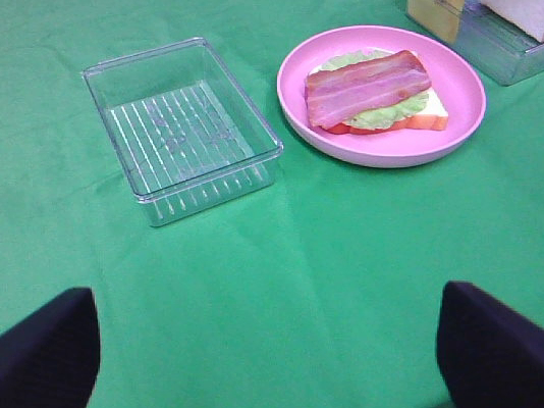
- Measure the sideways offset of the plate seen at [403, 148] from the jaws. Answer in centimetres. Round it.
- Looks like 14 cm to the right.
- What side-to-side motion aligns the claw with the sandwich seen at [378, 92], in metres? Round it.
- 0.12 m to the right, more or less.
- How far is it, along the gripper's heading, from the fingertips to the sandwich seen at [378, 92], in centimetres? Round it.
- Around 41 cm to go.
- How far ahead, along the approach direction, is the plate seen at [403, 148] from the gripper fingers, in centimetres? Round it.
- Roughly 38 cm.
